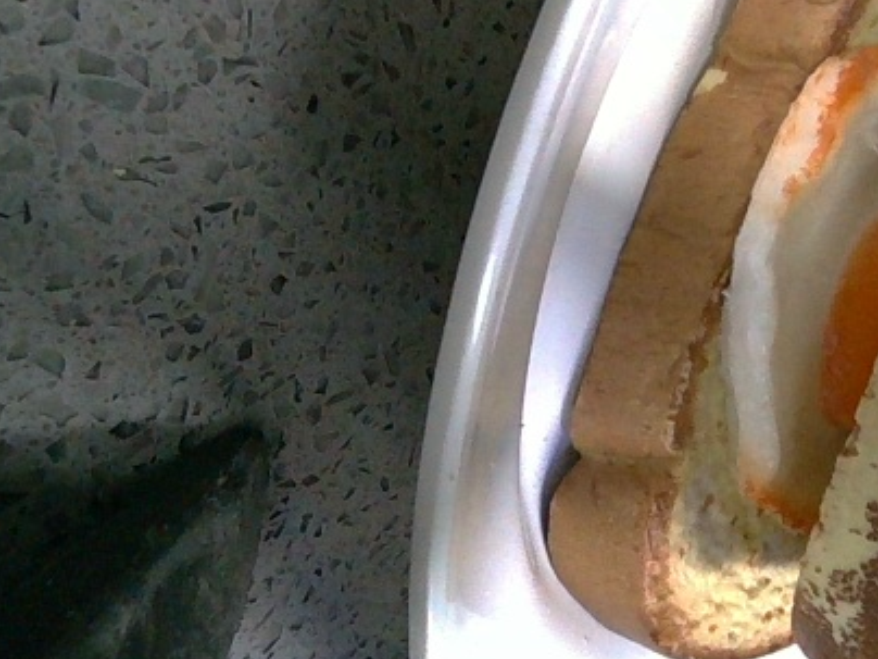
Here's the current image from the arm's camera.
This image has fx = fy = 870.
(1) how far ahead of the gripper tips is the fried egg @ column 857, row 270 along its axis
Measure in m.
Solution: about 0.03 meters
